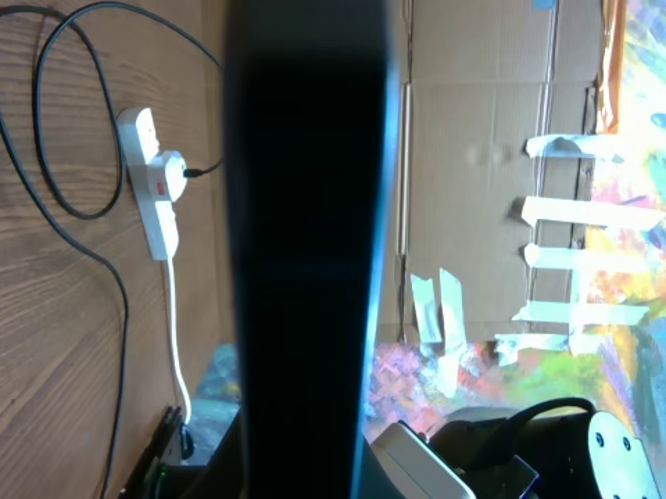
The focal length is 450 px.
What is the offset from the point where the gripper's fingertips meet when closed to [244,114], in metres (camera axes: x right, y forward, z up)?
(-0.001, -0.051, 0.047)

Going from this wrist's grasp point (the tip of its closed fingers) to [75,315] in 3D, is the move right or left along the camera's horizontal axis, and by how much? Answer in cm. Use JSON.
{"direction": "left", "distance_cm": 23.1}

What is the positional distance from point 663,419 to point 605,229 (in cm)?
56.1

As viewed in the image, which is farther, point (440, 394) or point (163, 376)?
point (440, 394)

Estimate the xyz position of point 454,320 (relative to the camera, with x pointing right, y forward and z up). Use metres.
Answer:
(0.298, 1.137, -0.177)

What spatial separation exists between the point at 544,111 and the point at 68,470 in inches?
42.49

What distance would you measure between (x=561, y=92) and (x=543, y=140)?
108 mm

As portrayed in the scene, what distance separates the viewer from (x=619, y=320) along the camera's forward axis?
1167mm

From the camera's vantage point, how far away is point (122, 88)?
0.519m

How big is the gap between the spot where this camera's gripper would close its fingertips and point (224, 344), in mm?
1043

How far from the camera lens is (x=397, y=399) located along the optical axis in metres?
1.175

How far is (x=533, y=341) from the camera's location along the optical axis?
1164mm

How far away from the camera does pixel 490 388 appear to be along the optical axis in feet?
3.892

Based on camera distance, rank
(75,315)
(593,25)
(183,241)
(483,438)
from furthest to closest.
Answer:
(593,25), (183,241), (75,315), (483,438)

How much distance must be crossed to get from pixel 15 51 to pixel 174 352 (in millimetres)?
474

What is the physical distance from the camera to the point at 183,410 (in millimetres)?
698

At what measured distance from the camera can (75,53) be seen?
1.344 feet

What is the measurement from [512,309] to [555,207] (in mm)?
265

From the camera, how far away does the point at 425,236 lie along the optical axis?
3.556ft

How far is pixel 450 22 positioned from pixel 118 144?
30.50 inches

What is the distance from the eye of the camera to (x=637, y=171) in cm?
107.4

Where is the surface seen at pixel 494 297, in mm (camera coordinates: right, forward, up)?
(393, 1129, -117)

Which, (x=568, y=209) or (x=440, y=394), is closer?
(x=568, y=209)

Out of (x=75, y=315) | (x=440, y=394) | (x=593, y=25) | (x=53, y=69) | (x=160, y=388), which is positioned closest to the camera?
(x=53, y=69)

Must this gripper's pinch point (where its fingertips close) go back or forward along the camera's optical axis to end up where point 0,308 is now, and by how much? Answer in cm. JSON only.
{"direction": "forward", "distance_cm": 20.6}

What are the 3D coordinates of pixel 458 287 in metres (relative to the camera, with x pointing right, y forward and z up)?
(0.303, 1.118, -0.093)

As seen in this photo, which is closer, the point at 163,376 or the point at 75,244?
the point at 75,244
